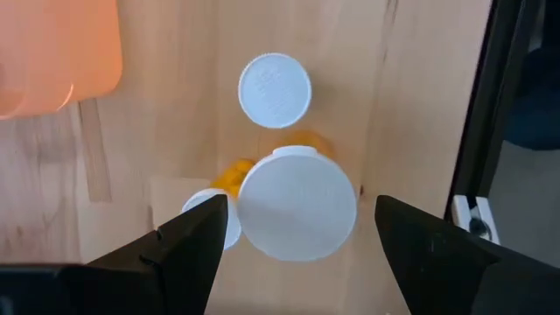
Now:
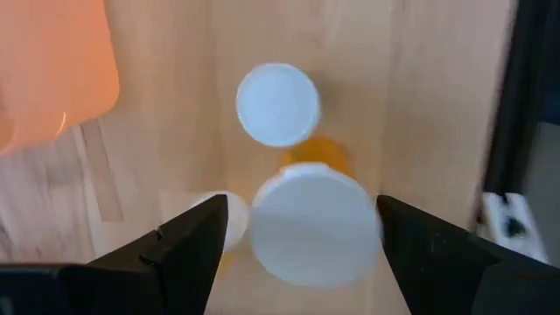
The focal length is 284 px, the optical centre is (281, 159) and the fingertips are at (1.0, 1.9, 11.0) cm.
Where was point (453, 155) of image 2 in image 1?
[430, 158]
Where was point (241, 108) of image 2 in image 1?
[243, 90]
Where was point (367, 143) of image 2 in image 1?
[352, 139]
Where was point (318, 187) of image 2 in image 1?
[306, 168]
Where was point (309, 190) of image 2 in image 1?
[297, 170]
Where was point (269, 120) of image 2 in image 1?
[267, 103]
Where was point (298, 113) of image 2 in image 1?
[294, 99]
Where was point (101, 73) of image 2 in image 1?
[106, 55]
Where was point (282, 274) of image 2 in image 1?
[267, 248]
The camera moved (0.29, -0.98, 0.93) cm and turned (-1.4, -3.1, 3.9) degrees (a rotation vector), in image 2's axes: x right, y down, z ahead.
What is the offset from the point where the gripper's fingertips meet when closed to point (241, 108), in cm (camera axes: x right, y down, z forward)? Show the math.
Same point in image 1: (243, 90)
Lens distortion: small
Corrected for the turn = (243, 90) rotated by (1.4, 3.1, -3.9) degrees = (254, 85)
Shift in y = 85 - 108 = -23 px
Pixels from centre = 85 - 159 = -74 px
Depth = (focal length * move down - pixels from centre * move ahead) / shift = (284 * (-0.98) - (-74) * 0.93) / (-23) = (-278.32 - (-68.82)) / (-23) = -209.5 / (-23) = 9.1 cm
Right of the camera = (x - centre x) * depth / focal length = (241 - 281) * 9.1 / 284 = -1.3 cm
Down from the camera = (y - centre y) * depth / focal length = (108 - 159) * 9.1 / 284 = -1.6 cm
Offset = (right, down, depth) - fingertips = (-1.3, -1.6, 9.1) - (1.0, 1.9, 11.0) = (-2.3, -3.5, -1.9) cm
Between the fingers? no
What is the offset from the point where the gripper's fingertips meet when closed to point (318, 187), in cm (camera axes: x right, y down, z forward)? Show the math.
Same point in image 1: (306, 168)
Lens distortion: small
Corrected for the turn = (306, 168) rotated by (1.4, 3.1, -3.9) degrees = (322, 159)
Shift in y = 159 - 187 = -28 px
Pixels from centre = 159 - 159 = 0 px
Depth = (focal length * move down - pixels from centre * move ahead) / shift = (284 * (-0.98) - 0 * 0.93) / (-28) = (-278.32 - 0) / (-28) = -278.32 / (-28) = 9.9 cm
Right of the camera = (x - centre x) * depth / focal length = (318 - 281) * 9.9 / 284 = 1.3 cm
Down from the camera = (y - centre y) * depth / focal length = (187 - 159) * 9.9 / 284 = 1.0 cm
Offset = (right, down, depth) - fingertips = (1.3, 1.0, 9.9) - (1.0, 1.9, 11.0) = (0.3, -0.9, -1.1) cm
Between the fingers? maybe
